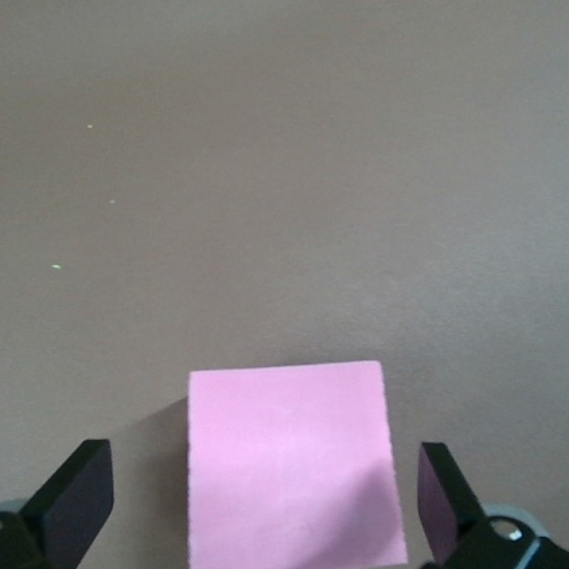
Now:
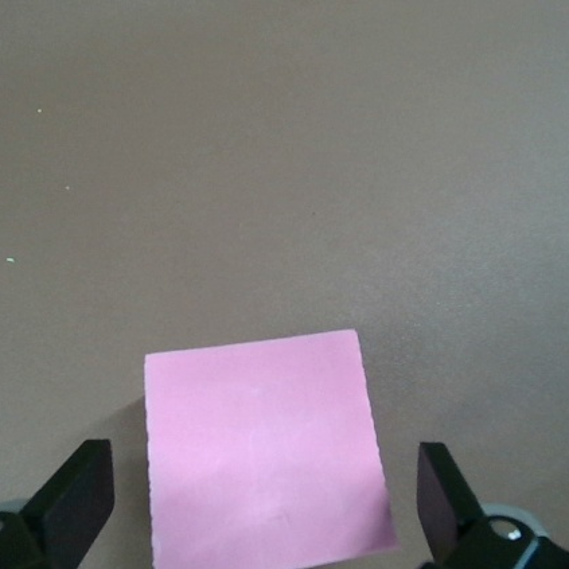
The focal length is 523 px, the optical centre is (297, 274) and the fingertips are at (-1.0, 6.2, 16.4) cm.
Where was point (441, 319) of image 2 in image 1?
[451, 349]
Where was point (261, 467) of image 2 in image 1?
[288, 481]
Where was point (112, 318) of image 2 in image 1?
[148, 327]
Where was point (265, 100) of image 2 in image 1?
[299, 129]
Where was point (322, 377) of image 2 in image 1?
[347, 403]
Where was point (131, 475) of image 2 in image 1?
[159, 476]
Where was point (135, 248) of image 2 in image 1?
[172, 263]
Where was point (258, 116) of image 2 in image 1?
[292, 145]
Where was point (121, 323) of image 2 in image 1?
[156, 333]
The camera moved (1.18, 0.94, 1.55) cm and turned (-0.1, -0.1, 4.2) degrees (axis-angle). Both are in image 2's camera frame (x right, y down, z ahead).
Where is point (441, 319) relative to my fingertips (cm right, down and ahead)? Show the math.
Same point in image 1: (451, 349)
Lens distortion: small
Without the rotation = (451, 349) rotated by (0.1, 0.1, -4.2) degrees = (457, 337)
Disparity in y = 337 - 319 = 18 px
Pixels from centre = 337 - 274 = 63 px
Depth = (focal length · move down - pixels from centre · move ahead) / disparity = (523 · 0.94 - 63 · 1.55) / 18 = (491.62 - 97.65) / 18 = 393.97 / 18 = 21.9 cm
Right of the camera = (x - centre x) · depth / focal length = (441 - 297) · 21.9 / 523 = 6.0 cm
Down from the camera = (y - centre y) · depth / focal length = (319 - 274) · 21.9 / 523 = 1.9 cm
From the fingertips = (right, down, depth) - fingertips = (6.0, 1.9, 21.9) - (-1.0, 6.2, 16.4) = (7.0, -4.3, 5.5) cm
Between the fingers? no
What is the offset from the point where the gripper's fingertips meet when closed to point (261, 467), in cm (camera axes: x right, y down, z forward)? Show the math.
Same point in image 1: (288, 481)
Lens distortion: small
Without the rotation = (288, 481) rotated by (0.1, 0.1, -4.2) degrees = (304, 480)
Disparity in x = 304 - 261 = 43 px
Pixels from centre = 304 - 297 = 7 px
Depth = (focal length · move right - pixels from centre · move ahead) / disparity = (523 · 1.18 - 7 · 1.55) / 43 = (617.14 - 10.85) / 43 = 606.29 / 43 = 14.1 cm
Right of the camera = (x - centre x) · depth / focal length = (261 - 297) · 14.1 / 523 = -1.0 cm
Down from the camera = (y - centre y) · depth / focal length = (467 - 274) · 14.1 / 523 = 5.2 cm
From the fingertips = (right, down, depth) - fingertips = (-1.0, 5.2, 14.1) - (-1.0, 6.2, 16.4) = (0.0, -1.0, -2.3) cm
Between the fingers? maybe
